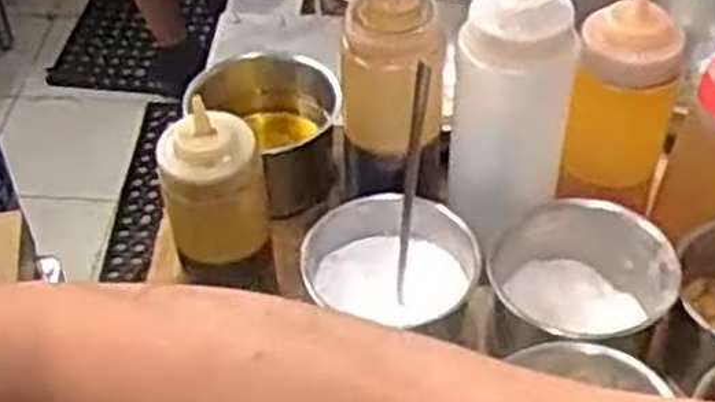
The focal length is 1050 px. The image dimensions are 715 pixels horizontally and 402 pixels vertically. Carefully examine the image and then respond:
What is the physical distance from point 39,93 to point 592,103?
5.404 ft

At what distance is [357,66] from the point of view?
2.297 feet

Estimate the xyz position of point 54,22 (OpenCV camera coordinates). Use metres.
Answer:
(-0.693, -0.408, 2.382)

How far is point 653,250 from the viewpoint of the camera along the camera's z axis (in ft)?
2.413

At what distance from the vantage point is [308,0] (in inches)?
41.82

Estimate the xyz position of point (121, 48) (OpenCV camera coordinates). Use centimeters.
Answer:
(-49.2, -31.8, 217.9)

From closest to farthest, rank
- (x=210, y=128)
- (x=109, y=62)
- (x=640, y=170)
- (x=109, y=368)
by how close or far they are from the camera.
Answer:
(x=109, y=368)
(x=210, y=128)
(x=640, y=170)
(x=109, y=62)

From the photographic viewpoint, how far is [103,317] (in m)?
0.313

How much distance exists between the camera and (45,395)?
29.6 cm

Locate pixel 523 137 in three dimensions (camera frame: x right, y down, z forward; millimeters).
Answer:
(110, -41, 714)

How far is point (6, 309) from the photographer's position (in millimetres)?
304

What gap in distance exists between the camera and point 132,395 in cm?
30.1

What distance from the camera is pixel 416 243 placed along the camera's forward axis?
757 mm

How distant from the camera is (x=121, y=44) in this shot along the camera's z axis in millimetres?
2176

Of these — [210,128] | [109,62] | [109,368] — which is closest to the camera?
[109,368]

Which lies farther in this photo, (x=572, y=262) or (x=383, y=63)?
(x=572, y=262)

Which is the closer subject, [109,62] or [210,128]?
[210,128]

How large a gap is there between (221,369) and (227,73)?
0.627m

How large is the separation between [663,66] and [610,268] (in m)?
0.148

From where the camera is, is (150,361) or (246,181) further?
(246,181)

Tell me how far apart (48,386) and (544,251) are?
51.3 centimetres

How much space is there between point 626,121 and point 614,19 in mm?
68

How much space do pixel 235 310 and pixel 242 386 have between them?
0.094ft
